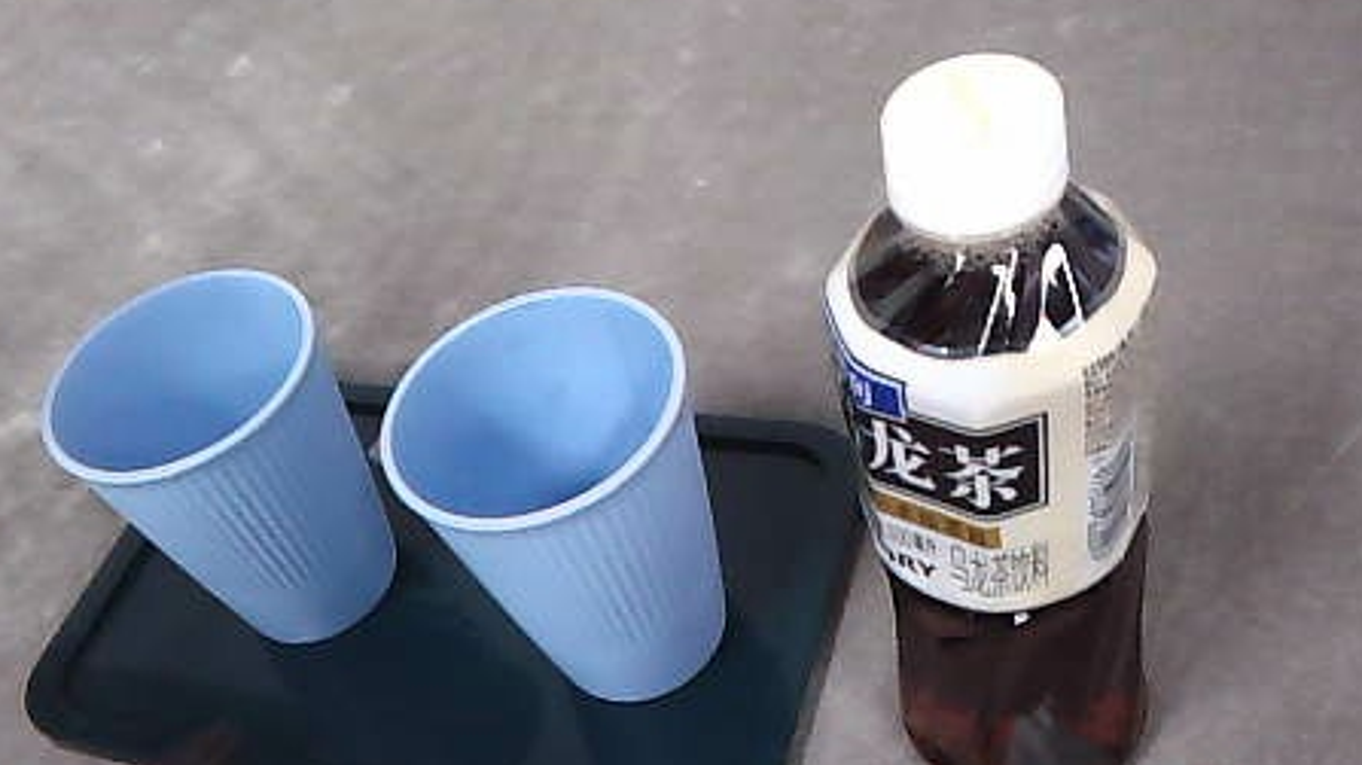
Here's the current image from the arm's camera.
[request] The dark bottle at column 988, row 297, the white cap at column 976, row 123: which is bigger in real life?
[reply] the dark bottle
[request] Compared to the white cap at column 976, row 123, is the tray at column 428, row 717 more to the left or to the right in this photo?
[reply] left
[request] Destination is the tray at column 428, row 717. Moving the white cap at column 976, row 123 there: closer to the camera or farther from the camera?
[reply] farther
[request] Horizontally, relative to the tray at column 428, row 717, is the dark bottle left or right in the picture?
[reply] right
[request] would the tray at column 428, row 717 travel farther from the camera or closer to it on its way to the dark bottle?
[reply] closer
